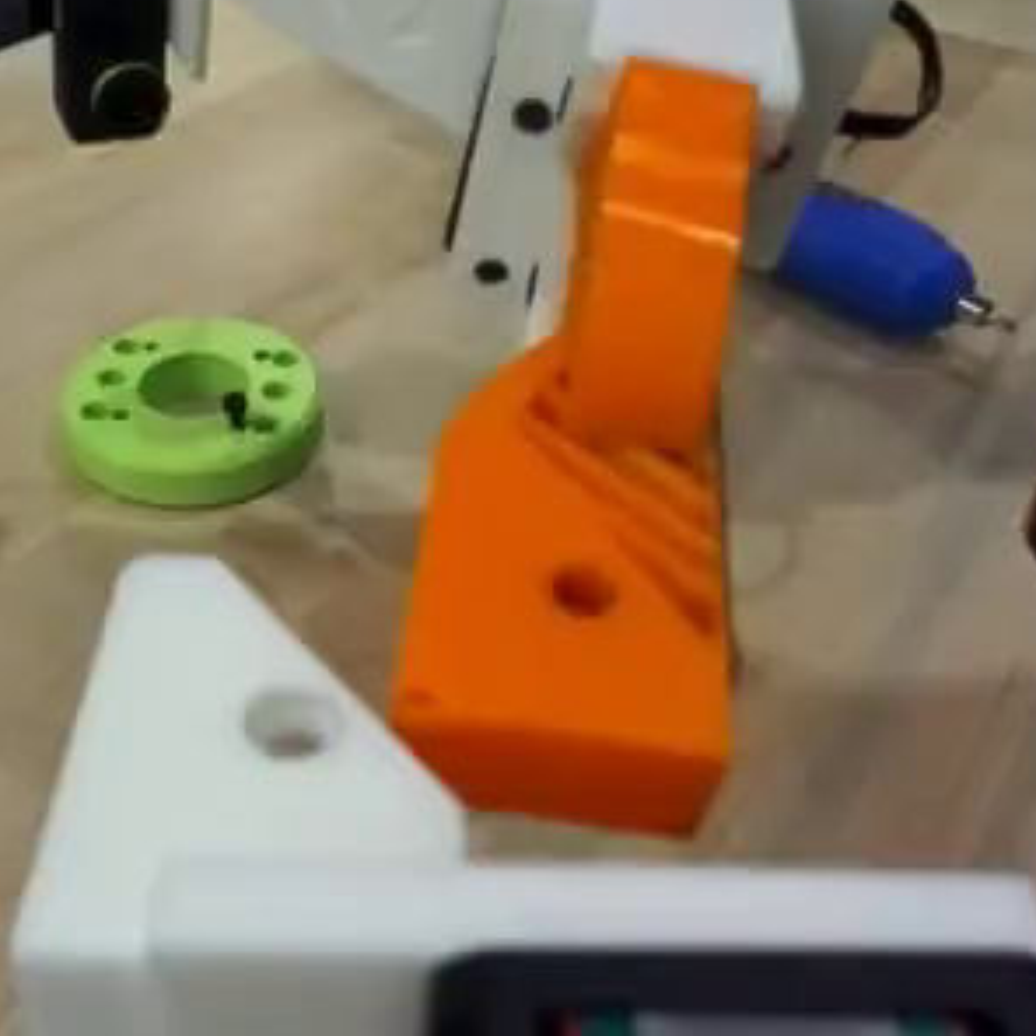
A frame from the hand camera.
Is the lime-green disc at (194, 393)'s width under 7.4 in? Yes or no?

Yes

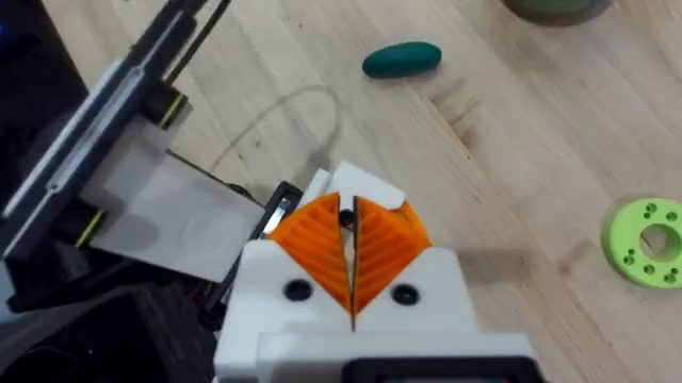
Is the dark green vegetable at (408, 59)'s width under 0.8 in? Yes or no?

No

